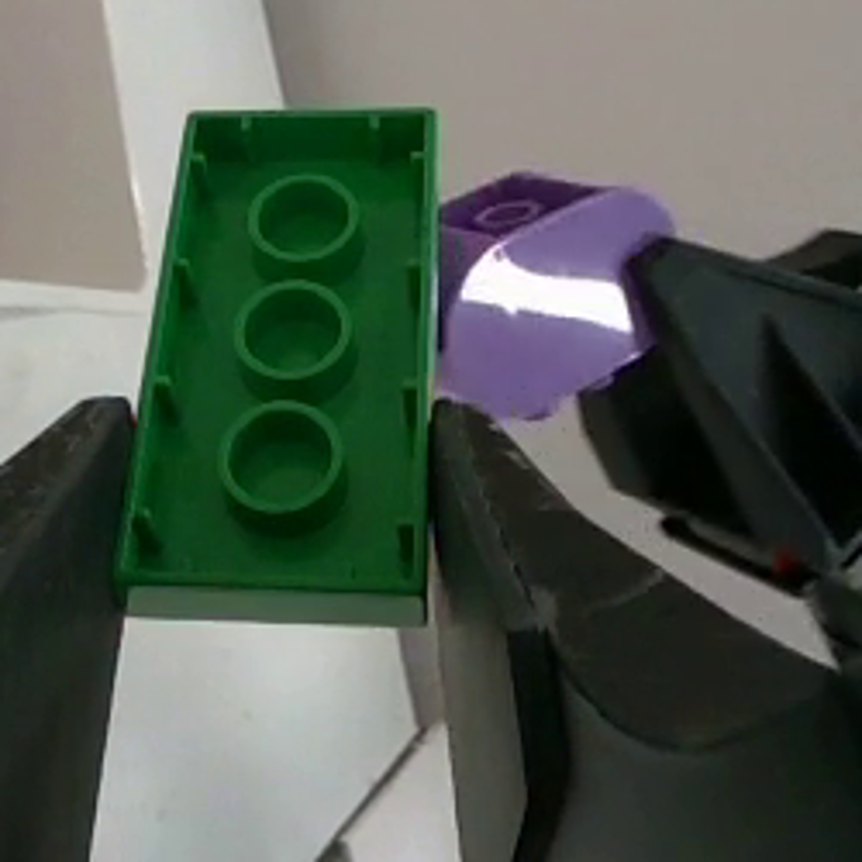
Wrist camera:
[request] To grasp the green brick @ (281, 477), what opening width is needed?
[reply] Around 3.0 centimeters across.
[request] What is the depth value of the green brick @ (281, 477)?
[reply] Its depth is about 13.9 centimeters.
